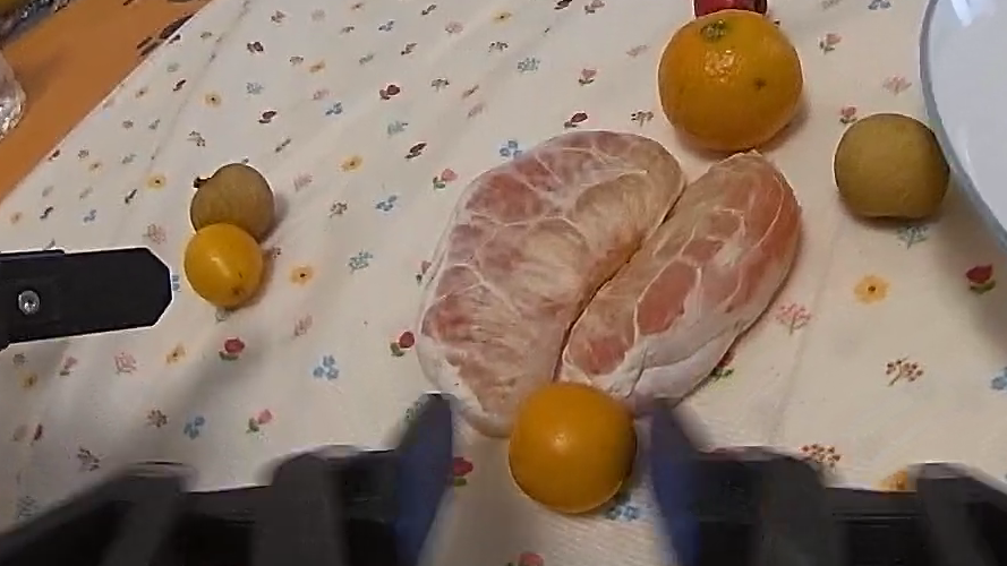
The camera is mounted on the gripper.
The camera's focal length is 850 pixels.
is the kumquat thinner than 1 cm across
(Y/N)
N
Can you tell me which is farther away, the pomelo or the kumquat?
pomelo
